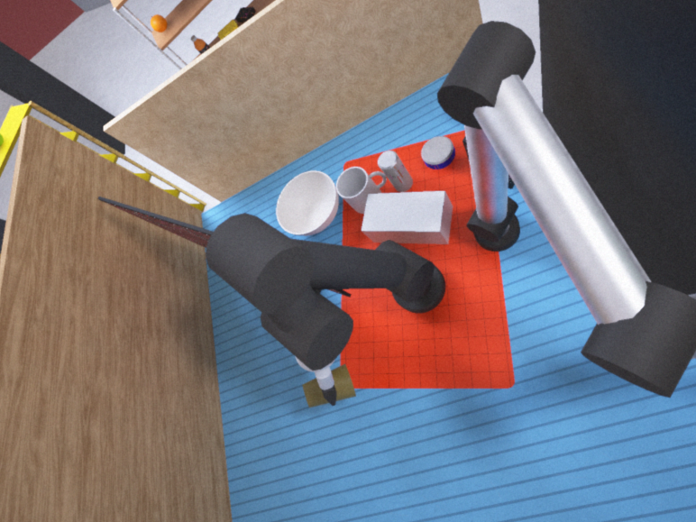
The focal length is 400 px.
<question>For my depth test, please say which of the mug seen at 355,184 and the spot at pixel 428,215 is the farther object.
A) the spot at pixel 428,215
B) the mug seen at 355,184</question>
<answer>B</answer>
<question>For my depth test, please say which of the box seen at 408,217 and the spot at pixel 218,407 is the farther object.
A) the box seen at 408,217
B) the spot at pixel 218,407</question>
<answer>B</answer>
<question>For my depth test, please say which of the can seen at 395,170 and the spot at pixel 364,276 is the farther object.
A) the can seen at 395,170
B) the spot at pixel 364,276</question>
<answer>A</answer>
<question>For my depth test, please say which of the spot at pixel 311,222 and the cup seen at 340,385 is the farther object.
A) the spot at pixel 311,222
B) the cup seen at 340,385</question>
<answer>A</answer>
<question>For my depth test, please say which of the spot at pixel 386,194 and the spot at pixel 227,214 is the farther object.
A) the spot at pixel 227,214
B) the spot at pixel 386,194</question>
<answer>A</answer>
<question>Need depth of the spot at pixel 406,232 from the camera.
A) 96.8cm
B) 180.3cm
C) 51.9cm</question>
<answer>A</answer>
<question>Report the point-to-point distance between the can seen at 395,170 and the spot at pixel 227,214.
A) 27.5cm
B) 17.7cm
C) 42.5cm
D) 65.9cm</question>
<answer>D</answer>
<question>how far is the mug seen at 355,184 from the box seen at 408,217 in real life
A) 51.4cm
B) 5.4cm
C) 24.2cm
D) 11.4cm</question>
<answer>C</answer>
